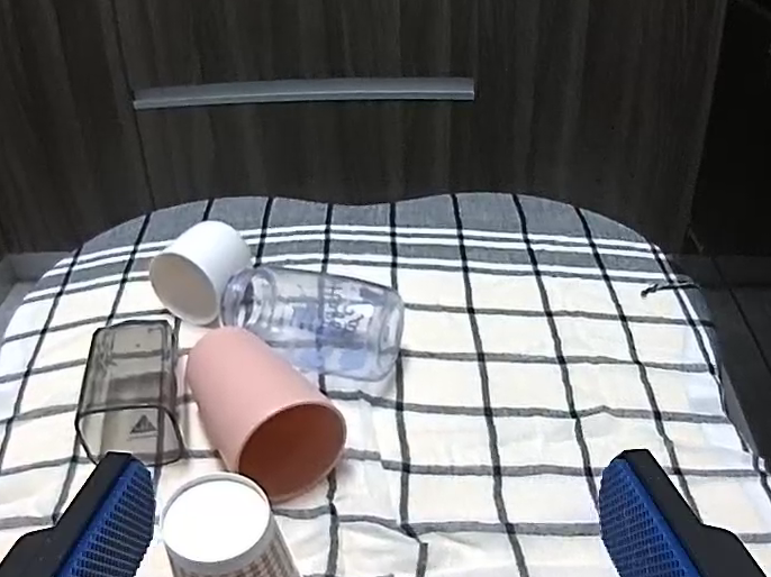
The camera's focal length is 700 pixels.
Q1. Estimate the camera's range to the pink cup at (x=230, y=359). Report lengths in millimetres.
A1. 427

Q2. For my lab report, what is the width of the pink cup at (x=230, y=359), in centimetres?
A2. 6.7

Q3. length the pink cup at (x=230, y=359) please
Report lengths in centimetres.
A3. 11.9

